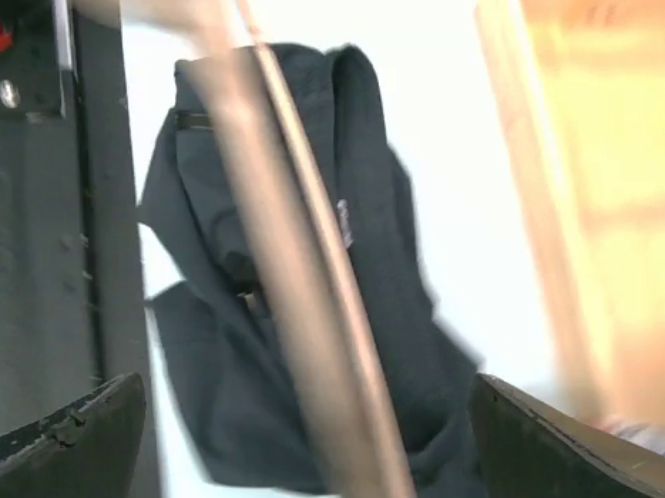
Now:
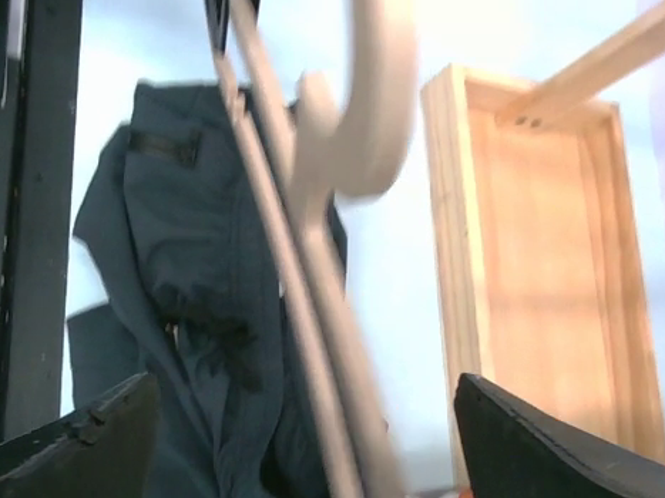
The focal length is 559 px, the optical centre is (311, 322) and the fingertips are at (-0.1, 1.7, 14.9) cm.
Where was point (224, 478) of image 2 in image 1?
[312, 437]
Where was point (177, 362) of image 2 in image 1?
[254, 327]
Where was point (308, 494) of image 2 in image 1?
[408, 437]
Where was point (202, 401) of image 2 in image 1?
[283, 363]
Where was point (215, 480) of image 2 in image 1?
[305, 438]
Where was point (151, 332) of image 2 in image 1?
[225, 302]
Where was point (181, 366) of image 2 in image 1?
[258, 331]
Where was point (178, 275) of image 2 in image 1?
[242, 242]
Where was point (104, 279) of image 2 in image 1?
[175, 258]
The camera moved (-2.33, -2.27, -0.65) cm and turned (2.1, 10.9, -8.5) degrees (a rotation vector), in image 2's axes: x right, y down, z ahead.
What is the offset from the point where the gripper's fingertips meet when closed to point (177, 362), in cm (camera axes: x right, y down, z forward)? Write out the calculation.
Same point in image 1: (254, 327)
Lens distortion: small
With the camera's turn undone = (254, 327) rotated by (-2.1, -10.9, 8.5) degrees = (142, 331)
Parallax in x = 142 - 177 = -35 px
Pixels from centre = 142 - 311 = -169 px
Depth = (focal length * move right - pixels from centre * move ahead) / parallax = (559 * (-2.33) - (-169) * (-0.65)) / (-35) = (-1302.47 - 109.85) / (-35) = -1412.32 / (-35) = 40.4 cm
Right of the camera = (x - centre x) * depth / focal length = (177 - 311) * 40.4 / 559 = -9.7 cm
Down from the camera = (y - centre y) * depth / focal length = (362 - 322) * 40.4 / 559 = 2.9 cm
From the fingertips = (right, down, depth) - fingertips = (-9.7, 2.9, 40.4) - (-0.1, 1.7, 14.9) = (-9.6, 1.2, 25.5) cm
Between the fingers? no
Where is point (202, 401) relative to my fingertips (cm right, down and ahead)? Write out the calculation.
Same point in image 1: (283, 363)
Lens distortion: small
With the camera's turn undone = (283, 363) rotated by (-2.1, -10.9, 8.5) degrees = (167, 372)
Parallax in x = 167 - 202 = -35 px
Pixels from centre = 167 - 311 = -144 px
Depth = (focal length * move right - pixels from centre * move ahead) / parallax = (559 * (-2.33) - (-144) * (-0.65)) / (-35) = (-1302.47 - 93.6) / (-35) = -1396.07 / (-35) = 39.9 cm
Right of the camera = (x - centre x) * depth / focal length = (202 - 311) * 39.9 / 559 = -7.8 cm
Down from the camera = (y - centre y) * depth / focal length = (401 - 322) * 39.9 / 559 = 5.6 cm
From the fingertips = (right, down, depth) - fingertips = (-7.8, 5.6, 39.9) - (-0.1, 1.7, 14.9) = (-7.7, 3.9, 25.0) cm
Between the fingers? no
